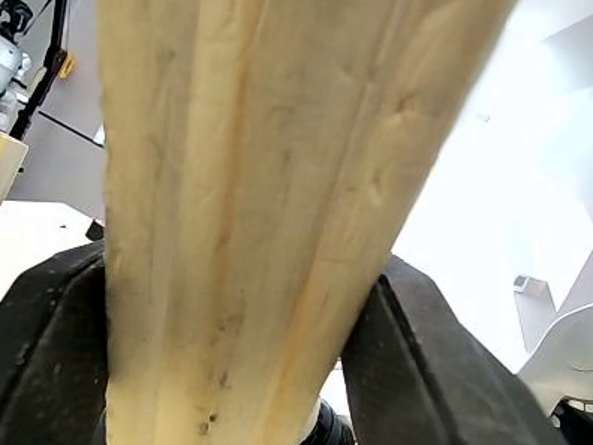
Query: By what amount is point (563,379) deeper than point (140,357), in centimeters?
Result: 20.0
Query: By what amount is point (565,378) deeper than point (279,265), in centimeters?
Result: 21.0
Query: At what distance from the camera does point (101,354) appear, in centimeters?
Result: 7.5
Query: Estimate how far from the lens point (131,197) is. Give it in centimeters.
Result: 6.0
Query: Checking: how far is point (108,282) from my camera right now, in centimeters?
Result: 7.0
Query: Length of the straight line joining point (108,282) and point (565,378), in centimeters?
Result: 28.2
